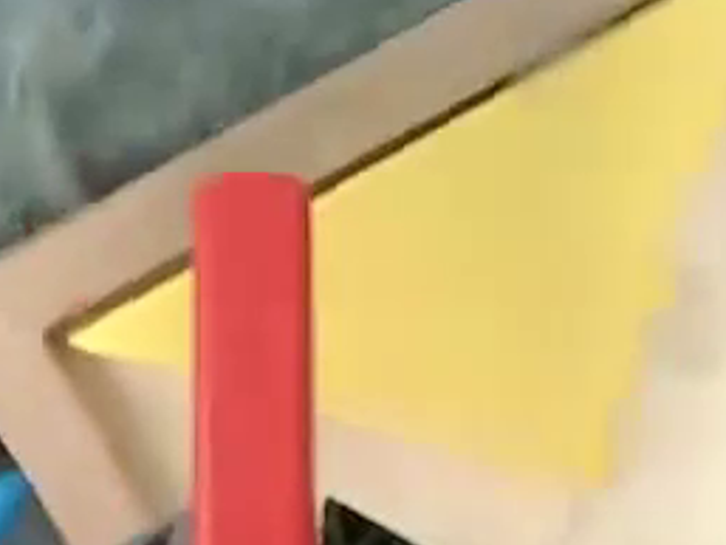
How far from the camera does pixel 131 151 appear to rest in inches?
5.02

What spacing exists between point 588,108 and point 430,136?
1.5 cm

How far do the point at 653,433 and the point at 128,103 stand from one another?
64 millimetres

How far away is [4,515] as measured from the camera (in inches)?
5.11

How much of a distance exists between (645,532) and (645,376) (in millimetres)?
18

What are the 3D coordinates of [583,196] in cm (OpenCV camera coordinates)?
(2.1, -0.7, 12.6)

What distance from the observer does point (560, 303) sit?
128 mm

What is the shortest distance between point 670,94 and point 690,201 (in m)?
0.011

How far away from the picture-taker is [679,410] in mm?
136

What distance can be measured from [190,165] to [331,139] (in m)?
0.014

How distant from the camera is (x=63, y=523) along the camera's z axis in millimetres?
131

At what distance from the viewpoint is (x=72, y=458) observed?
0.129m

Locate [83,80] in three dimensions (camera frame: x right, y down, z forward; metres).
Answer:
(-0.027, -0.019, 0.126)

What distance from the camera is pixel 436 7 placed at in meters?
0.126

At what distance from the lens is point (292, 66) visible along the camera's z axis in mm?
126

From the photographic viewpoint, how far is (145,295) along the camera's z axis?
0.403 feet

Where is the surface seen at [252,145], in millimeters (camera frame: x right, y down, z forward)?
(-10, -12, 123)

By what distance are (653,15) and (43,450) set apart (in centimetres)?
7.3
